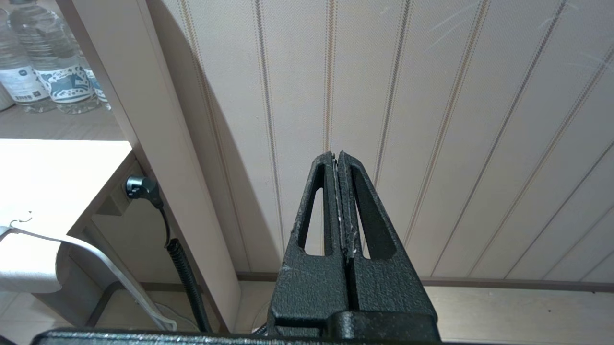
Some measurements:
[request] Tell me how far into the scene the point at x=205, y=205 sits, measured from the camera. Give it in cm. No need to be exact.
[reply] approx. 72 cm
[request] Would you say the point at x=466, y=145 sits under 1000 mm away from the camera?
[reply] yes
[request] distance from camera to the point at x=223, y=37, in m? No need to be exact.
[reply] approx. 0.52 m
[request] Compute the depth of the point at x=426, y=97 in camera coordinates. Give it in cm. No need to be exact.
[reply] approx. 56 cm
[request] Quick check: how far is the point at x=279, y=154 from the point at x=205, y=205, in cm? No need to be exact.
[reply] approx. 21 cm
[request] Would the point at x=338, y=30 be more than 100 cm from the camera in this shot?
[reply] no
